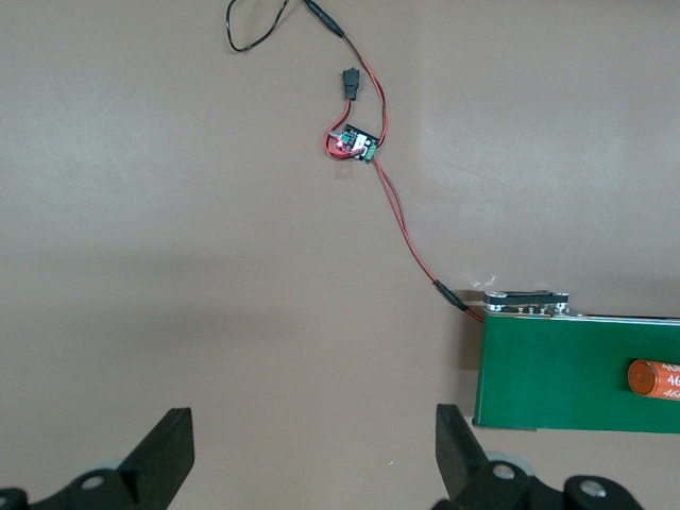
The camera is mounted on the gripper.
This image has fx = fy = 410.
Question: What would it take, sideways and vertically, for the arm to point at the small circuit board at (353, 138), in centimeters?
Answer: right by 2.3; up by 18.7

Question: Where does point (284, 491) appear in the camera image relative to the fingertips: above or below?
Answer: Below

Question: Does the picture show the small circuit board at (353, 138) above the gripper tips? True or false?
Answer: True

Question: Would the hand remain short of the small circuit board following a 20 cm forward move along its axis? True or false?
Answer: True

